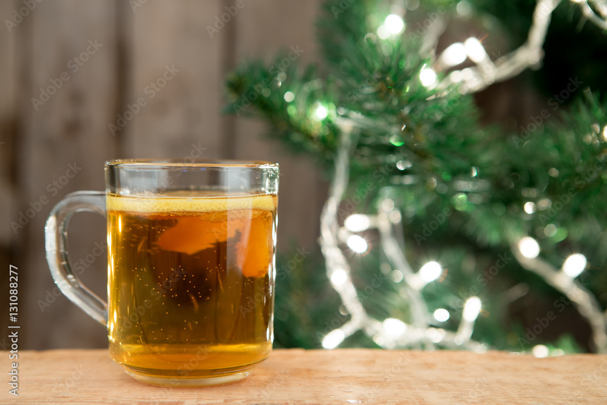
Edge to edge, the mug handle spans 3.3cm.
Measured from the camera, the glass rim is 33.0cm away.
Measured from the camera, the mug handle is 35.4cm away.
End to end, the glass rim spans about 7.8cm.
